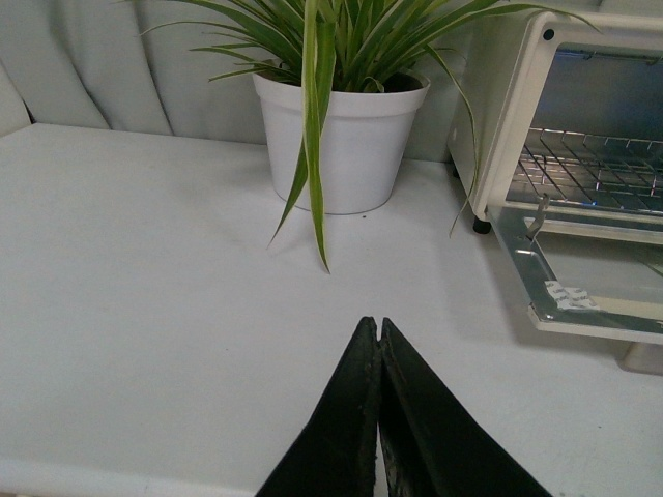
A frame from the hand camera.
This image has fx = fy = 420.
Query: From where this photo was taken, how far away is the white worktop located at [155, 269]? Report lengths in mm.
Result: 352
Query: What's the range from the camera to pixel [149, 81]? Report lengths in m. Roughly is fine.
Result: 0.55
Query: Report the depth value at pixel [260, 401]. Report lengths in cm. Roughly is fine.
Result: 25
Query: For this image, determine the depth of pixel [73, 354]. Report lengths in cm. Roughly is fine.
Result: 27
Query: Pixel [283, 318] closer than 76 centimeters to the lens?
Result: yes
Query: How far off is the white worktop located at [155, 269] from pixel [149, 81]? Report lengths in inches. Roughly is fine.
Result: 13
